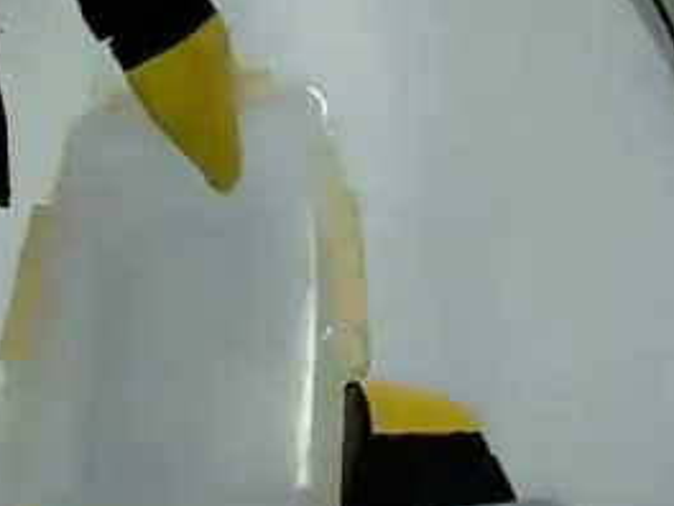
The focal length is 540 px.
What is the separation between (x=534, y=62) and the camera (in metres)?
0.299

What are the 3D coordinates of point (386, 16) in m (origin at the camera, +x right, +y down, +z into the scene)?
(0.038, -0.146, 0.323)

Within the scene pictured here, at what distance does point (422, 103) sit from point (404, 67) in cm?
2.9

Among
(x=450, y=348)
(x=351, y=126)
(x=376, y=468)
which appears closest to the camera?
(x=376, y=468)

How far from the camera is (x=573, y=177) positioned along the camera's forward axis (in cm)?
26.3

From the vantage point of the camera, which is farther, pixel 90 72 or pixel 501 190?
pixel 90 72

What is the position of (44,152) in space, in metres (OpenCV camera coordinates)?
(-0.175, -0.058, 0.287)

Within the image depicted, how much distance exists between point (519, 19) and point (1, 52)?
1.264ft

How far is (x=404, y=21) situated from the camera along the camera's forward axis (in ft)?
1.052

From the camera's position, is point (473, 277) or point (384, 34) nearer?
point (473, 277)

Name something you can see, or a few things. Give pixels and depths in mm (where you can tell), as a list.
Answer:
- white desk (496, 90): 291 mm
- food container (177, 320)

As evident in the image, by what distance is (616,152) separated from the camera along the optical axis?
0.878 feet

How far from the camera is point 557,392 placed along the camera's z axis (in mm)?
218

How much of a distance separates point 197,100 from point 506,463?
0.185 meters

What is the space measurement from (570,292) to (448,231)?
0.223ft

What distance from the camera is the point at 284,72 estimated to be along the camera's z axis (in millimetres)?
305

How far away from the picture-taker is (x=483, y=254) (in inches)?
9.77

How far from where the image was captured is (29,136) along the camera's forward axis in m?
0.294
